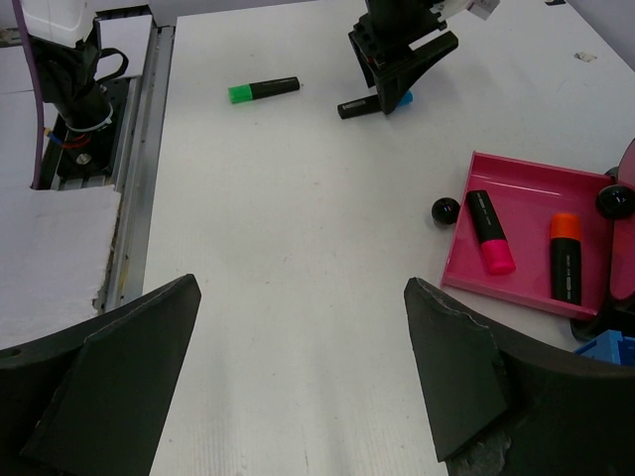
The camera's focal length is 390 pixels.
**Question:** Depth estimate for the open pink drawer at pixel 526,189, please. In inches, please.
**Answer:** It's roughly 17.7 inches from the lens.

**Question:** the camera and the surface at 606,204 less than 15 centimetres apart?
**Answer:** no

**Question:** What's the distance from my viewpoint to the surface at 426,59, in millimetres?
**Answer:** I'd say 449 millimetres.

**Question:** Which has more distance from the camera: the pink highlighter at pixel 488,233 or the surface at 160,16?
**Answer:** The surface at 160,16, it's more distant.

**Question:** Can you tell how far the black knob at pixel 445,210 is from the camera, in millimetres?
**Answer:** About 414 millimetres from the camera.

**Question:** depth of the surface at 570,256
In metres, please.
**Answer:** I'd say 0.380 metres.

